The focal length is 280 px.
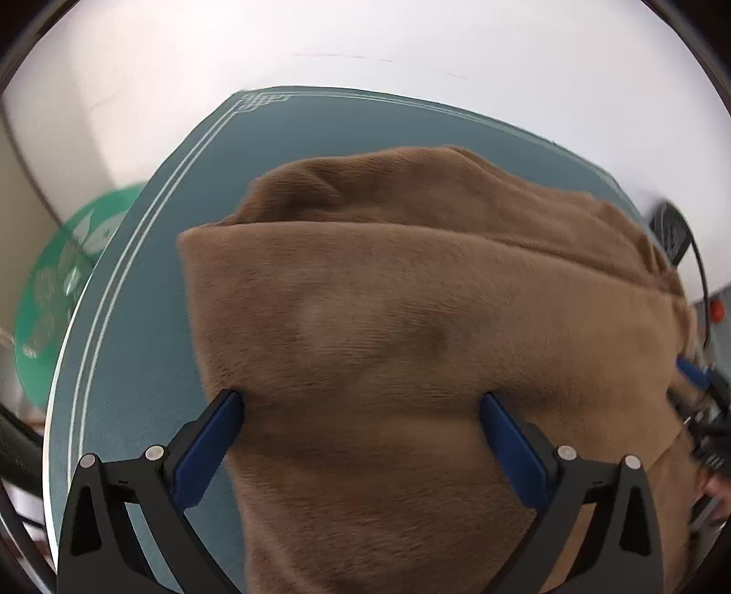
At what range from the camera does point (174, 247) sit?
0.154m

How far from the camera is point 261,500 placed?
0.088m

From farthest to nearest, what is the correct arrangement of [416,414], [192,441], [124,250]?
[124,250] > [416,414] > [192,441]

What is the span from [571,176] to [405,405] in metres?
0.424

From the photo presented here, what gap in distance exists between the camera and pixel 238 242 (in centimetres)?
11.5

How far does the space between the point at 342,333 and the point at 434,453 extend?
0.060 metres

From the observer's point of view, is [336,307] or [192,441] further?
[336,307]

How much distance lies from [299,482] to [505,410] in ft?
0.273

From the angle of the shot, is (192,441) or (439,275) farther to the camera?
(439,275)

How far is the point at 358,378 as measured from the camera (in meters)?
0.103

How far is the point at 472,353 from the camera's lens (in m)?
0.106

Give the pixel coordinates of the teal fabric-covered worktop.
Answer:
[292,133]

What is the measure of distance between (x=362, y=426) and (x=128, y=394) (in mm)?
122

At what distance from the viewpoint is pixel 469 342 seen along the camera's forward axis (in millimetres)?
107

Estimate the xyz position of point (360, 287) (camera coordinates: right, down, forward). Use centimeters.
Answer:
(0.0, -0.9, 11.1)

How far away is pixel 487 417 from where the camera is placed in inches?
3.81

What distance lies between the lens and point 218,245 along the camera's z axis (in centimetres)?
11.5

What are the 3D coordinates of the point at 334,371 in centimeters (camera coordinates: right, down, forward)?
(-1.0, 2.4, 10.4)

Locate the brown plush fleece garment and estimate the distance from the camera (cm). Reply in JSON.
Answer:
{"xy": [411, 347], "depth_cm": 10.6}
